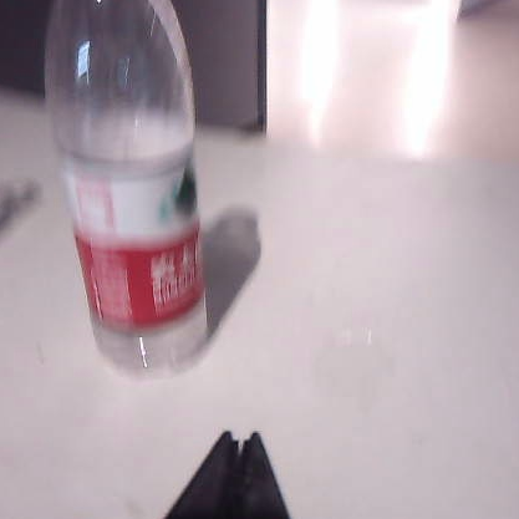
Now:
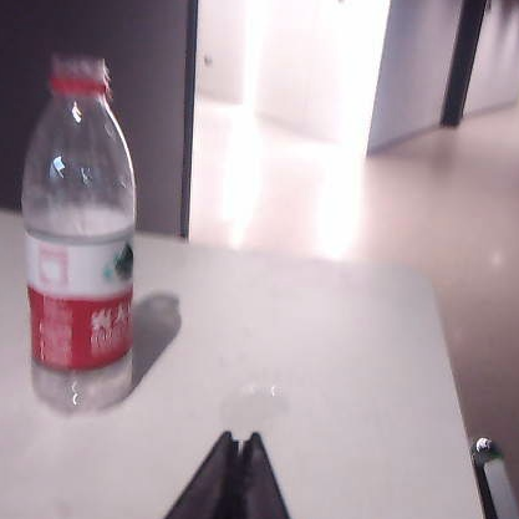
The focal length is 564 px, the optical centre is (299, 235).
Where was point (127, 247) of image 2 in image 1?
[186, 174]
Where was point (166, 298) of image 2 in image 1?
[242, 218]
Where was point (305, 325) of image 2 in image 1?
[409, 248]
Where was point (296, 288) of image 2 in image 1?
[396, 197]
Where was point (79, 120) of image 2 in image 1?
[105, 0]
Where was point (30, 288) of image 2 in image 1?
[75, 228]
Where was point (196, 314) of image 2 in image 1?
[278, 234]
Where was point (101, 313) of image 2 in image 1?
[161, 260]
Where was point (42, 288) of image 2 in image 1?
[87, 233]
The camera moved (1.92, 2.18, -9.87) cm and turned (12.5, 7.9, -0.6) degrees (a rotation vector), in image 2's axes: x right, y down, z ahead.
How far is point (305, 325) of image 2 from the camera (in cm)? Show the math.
Match in image 1: (409, 248)
Lens distortion: small
Corrected for the turn = (409, 248) rotated by (-12.5, -7.9, 0.6) degrees = (331, 373)
Shift in y = 373 - 325 = 48 px
Pixels from centre = 373 - 235 = 138 px
Depth = (focal length * move down - pixels from centre * move ahead) / shift = (564 * 2.18 - 138 * (-9.87)) / 48 = (1229.52 - (-1362.06)) / 48 = 2591.58 / 48 = 54.0 cm
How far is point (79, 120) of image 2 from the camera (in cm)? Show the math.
Match in image 1: (105, 0)
Lens distortion: small
Corrected for the turn = (105, 0) rotated by (-12.5, -7.9, 0.6) degrees = (31, 123)
Shift in x = 31 - 79 = -48 px
Pixels from centre = 31 - 299 = -268 px
Depth = (focal length * move right - pixels from centre * move ahead) / shift = (564 * 1.92 - (-268) * (-9.87)) / (-48) = (1082.88 - 2645.16) / (-48) = -1562.28 / (-48) = 32.5 cm
